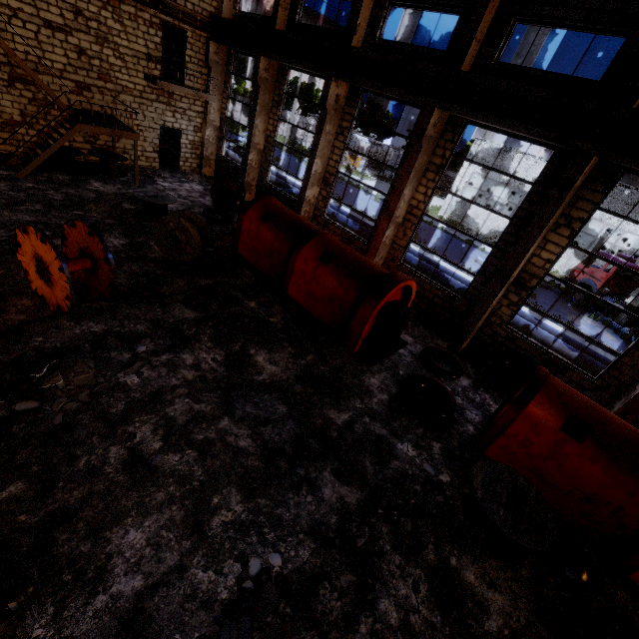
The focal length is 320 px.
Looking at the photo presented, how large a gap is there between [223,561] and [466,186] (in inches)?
1422

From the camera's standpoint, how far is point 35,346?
6.39 meters

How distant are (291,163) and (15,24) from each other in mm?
25144

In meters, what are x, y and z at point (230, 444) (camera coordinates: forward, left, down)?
(5.91, 1.65, 2.32)

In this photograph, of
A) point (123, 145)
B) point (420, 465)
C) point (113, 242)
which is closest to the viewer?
point (420, 465)

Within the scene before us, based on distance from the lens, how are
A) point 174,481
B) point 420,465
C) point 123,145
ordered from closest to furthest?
point 174,481 → point 420,465 → point 123,145

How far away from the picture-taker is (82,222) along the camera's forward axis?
23.0ft

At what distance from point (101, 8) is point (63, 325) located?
14.8 metres

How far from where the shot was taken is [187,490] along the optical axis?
5082mm

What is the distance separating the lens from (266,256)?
11172 mm

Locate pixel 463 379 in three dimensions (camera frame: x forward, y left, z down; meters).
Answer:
(10.17, -4.59, 1.92)

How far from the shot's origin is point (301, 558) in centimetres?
477

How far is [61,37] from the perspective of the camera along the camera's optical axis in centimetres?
1289

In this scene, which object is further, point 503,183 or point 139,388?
point 503,183

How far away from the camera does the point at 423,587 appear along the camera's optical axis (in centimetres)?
503

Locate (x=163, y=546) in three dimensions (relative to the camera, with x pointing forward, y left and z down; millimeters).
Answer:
(4434, 2168, 3152)

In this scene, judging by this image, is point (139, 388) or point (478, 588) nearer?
point (478, 588)

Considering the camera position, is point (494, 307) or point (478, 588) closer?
point (478, 588)

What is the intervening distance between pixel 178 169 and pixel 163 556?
20.1 metres

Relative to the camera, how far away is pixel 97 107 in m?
14.8

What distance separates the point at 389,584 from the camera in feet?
16.1

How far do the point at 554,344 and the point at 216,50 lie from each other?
21.2 m

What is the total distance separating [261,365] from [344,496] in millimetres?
3579
